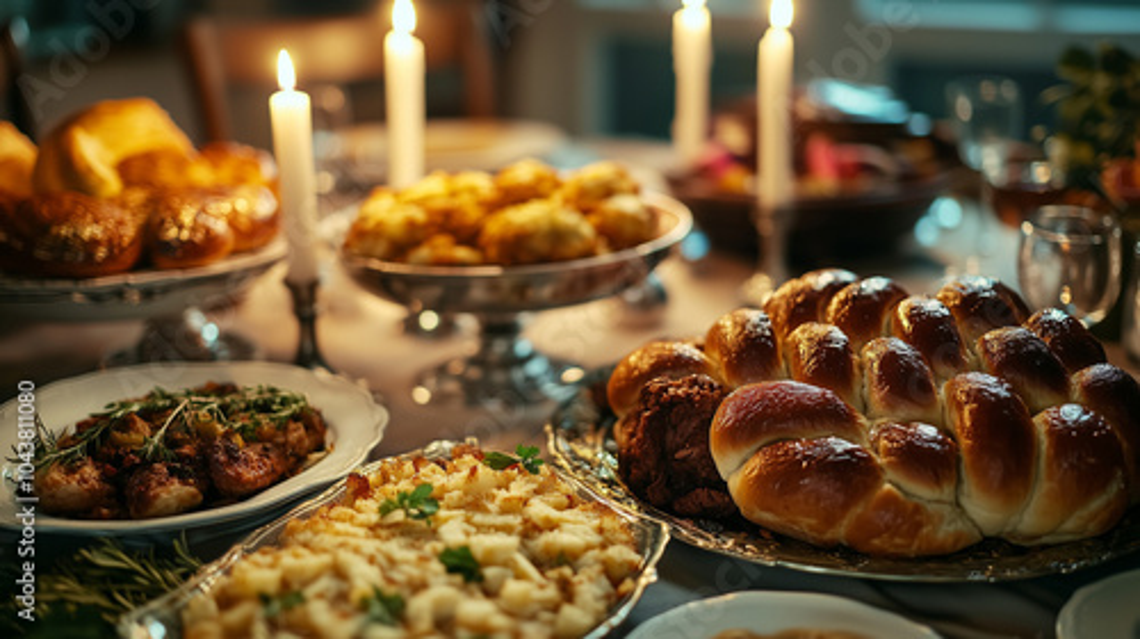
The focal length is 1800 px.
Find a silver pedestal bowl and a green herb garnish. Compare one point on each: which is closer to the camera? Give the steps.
Silver pedestal bowl: pixel (509, 309), depth ≈ 140.7 cm
Green herb garnish: pixel (174, 418), depth ≈ 125.9 cm
Compare the depths: 125.9 < 140.7
Answer: green herb garnish
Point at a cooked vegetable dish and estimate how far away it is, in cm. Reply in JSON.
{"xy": [176, 453], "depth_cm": 122.2}
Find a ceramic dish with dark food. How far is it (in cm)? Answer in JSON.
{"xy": [833, 172], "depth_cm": 178.2}
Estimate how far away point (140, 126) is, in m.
1.66
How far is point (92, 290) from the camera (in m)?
1.40
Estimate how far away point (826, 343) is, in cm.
121.3
